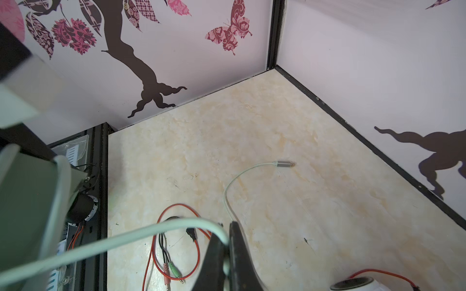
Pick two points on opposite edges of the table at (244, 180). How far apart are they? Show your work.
Physical size ≈ 77.9 cm
Edges: (108, 180), (405, 180)
Apparent size = 405 − 108 = 297 px
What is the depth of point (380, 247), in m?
0.33
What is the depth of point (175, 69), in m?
0.61
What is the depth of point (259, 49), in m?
0.69
